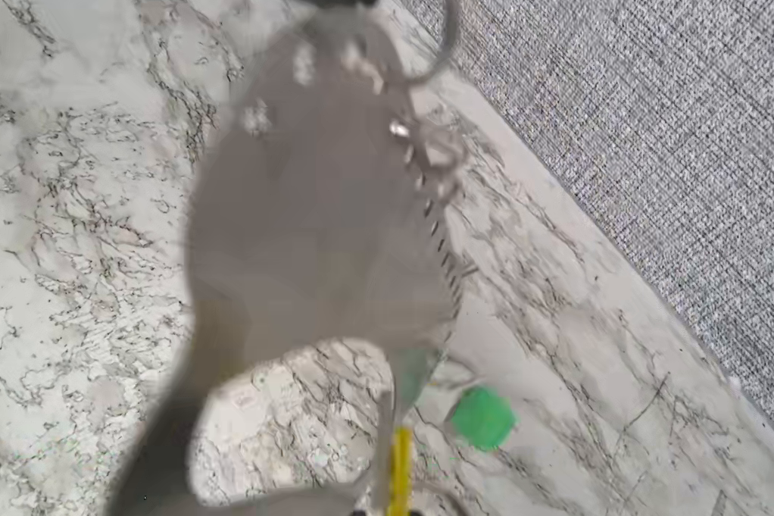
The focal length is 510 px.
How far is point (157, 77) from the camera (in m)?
0.49
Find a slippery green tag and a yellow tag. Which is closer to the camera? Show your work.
Slippery green tag: at (482, 416), depth ≈ 41.6 cm
Yellow tag: at (395, 489), depth ≈ 9.7 cm
Comparison: 9.7 < 41.6
Answer: yellow tag
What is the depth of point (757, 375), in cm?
56.9
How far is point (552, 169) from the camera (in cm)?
68.9
